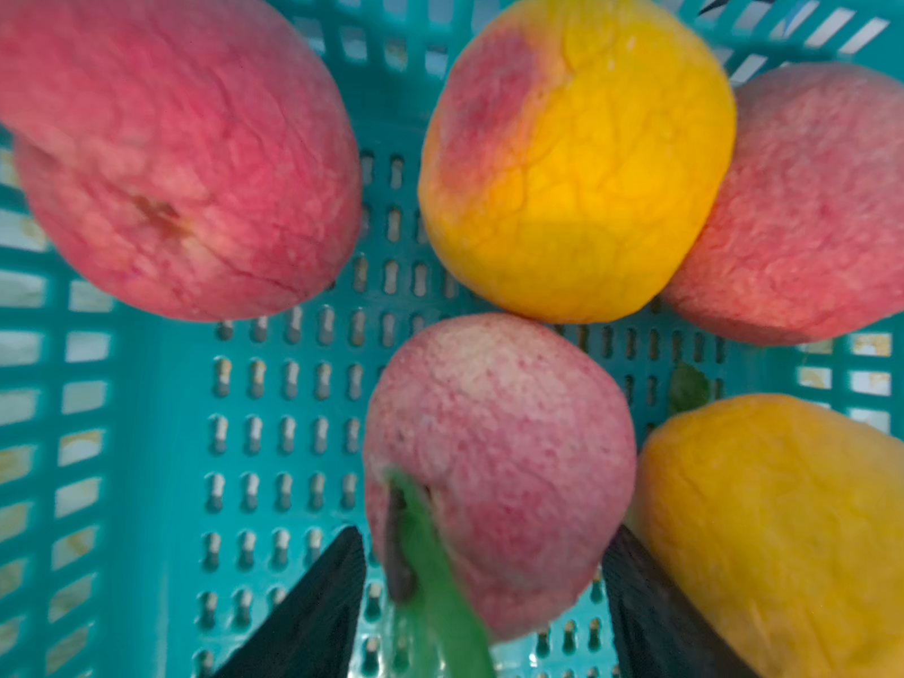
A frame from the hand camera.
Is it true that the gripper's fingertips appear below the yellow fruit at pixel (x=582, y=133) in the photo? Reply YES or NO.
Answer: YES.
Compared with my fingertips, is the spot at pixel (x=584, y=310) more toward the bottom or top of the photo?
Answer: Top.
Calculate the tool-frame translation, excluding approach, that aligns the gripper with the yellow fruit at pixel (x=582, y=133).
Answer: 1.8 centimetres right; 8.7 centimetres up.
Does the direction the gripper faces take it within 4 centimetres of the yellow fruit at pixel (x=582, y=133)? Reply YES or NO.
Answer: NO.
